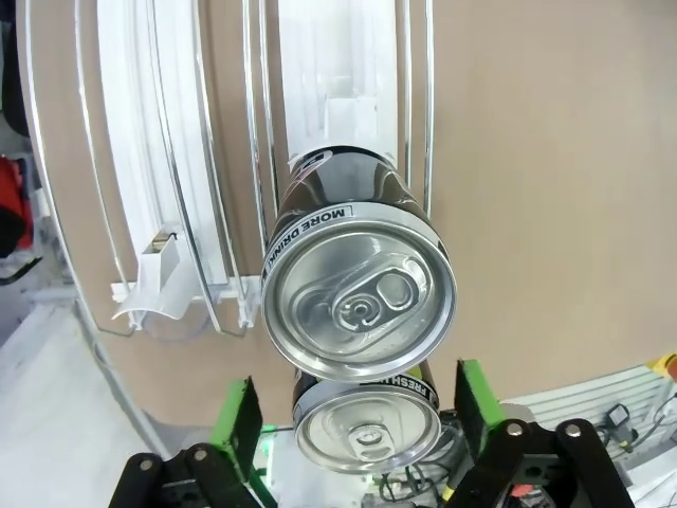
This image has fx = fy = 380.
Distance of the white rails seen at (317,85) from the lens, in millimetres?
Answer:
198 millimetres
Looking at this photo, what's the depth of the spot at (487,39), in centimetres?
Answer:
19.0 centimetres
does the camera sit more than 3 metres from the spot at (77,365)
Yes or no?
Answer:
no
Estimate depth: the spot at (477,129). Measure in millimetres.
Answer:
219 millimetres
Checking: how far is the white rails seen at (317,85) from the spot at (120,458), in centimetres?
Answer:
185.2 centimetres
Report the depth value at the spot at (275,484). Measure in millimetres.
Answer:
467 millimetres
